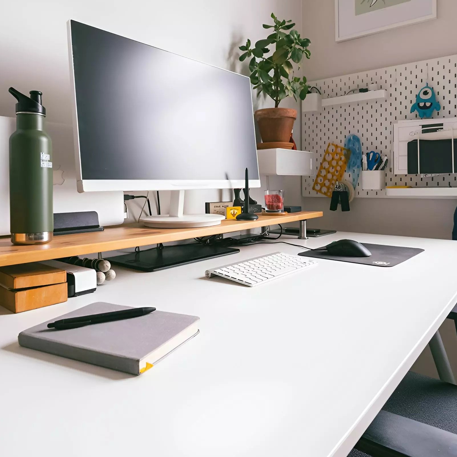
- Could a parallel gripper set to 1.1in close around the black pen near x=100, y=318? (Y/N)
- Y
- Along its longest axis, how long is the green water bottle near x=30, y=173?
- 10.2in
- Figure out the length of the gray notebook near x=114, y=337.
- 9.3in
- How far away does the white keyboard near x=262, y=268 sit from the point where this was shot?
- 41.5in
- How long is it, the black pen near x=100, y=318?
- 5.9in
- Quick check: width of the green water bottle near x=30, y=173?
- 2.8in
